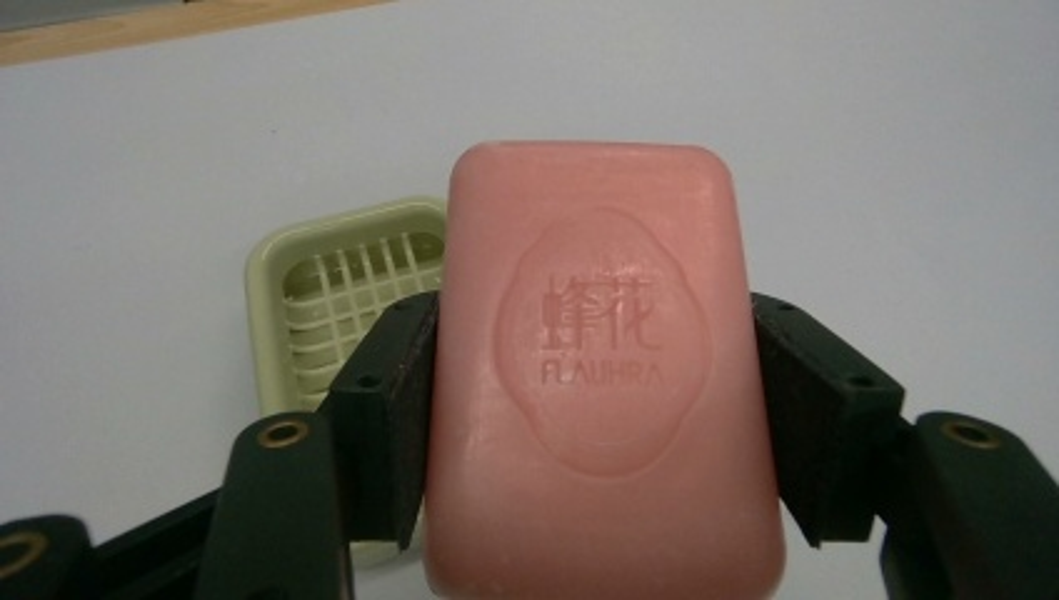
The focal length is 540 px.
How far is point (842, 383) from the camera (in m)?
0.07
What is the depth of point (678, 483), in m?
0.07
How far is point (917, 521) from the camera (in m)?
0.06
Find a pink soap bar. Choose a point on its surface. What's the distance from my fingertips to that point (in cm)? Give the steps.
Where the fingertips would meet: at (575, 336), depth ≈ 11.4 cm
Pink soap bar: at (600, 481), depth ≈ 7.5 cm
Forward = object depth - fingertip depth = 7.5 - 11.4 = -3.9 cm
Right of the fingertips ≈ 0.0 cm
Down from the fingertips ≈ 1.7 cm
Straight-line distance = √(forward² + right² + down²) = √((-3.9)² + 0.0² + 1.7²) = 4.3 cm
